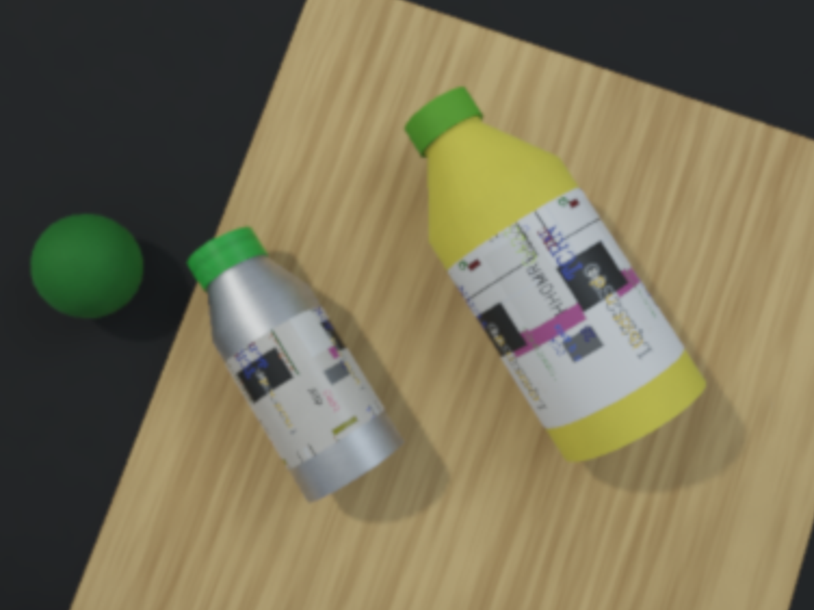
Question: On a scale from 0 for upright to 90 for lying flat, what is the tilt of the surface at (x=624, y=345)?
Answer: roughly 82°

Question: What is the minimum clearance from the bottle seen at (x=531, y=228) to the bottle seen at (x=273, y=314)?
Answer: roughly 5.0 cm

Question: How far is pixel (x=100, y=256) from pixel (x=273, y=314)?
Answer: roughly 7.3 cm

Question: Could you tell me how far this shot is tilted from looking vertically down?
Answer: roughly 5°

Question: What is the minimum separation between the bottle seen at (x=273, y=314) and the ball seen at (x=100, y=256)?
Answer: roughly 2.1 cm

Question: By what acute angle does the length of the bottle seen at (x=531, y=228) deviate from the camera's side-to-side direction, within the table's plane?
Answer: roughly 58°

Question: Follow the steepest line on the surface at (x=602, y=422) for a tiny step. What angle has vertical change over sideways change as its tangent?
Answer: roughly 32°

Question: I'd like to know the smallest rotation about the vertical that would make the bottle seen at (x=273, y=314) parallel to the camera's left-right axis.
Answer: roughly 58°

